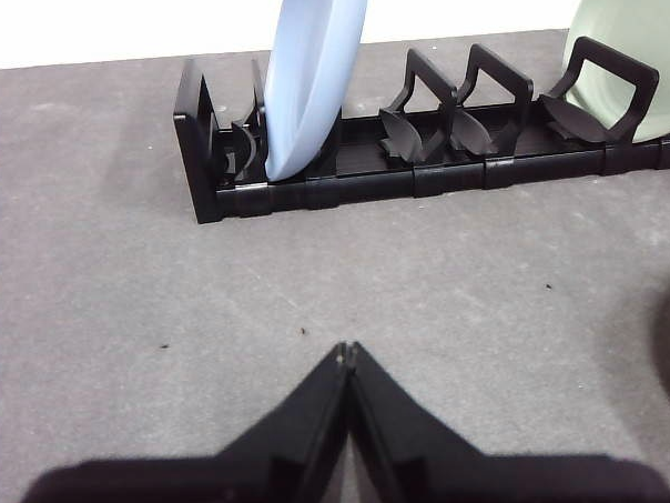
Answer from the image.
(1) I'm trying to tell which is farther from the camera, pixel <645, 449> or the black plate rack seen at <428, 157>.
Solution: The black plate rack seen at <428, 157>.
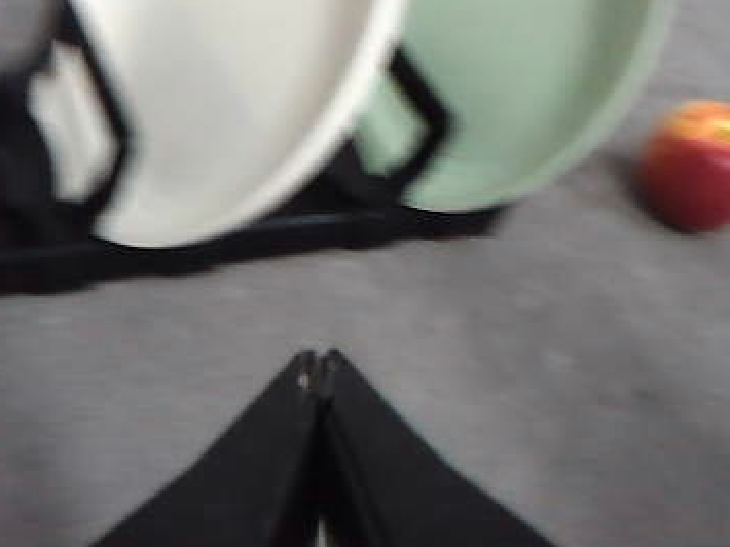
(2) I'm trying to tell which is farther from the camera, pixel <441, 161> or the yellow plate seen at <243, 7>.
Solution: Pixel <441, 161>.
